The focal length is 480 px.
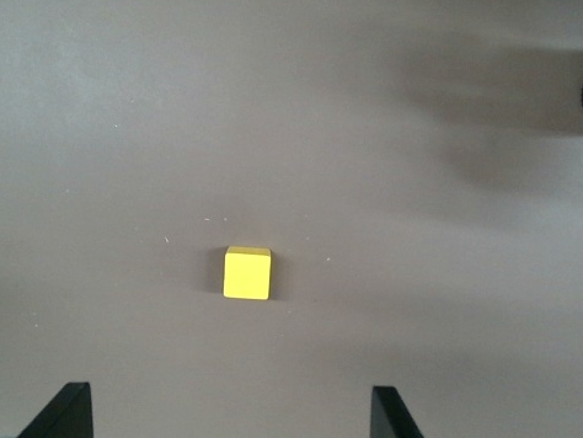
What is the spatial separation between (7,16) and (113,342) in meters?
0.40

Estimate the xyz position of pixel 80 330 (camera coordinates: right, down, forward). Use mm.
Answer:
(-258, 136, 567)

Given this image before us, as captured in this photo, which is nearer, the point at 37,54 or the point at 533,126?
the point at 37,54

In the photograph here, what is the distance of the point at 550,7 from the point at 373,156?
0.846 ft

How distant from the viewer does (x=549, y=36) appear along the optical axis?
0.55 m

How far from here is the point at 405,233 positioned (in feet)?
1.88

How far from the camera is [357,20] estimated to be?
54.1 cm

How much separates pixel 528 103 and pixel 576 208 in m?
0.14

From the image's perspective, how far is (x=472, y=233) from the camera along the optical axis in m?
0.58

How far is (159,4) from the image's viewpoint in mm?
528

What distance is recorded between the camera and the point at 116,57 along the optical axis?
0.53 metres

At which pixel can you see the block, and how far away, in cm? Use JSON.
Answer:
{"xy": [249, 274], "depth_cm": 51.4}

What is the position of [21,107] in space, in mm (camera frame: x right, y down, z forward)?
(-312, -129, 533)

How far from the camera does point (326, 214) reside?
565 millimetres

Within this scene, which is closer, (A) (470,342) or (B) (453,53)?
(B) (453,53)

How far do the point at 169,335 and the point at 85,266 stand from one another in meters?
0.13

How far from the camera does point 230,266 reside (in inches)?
20.19
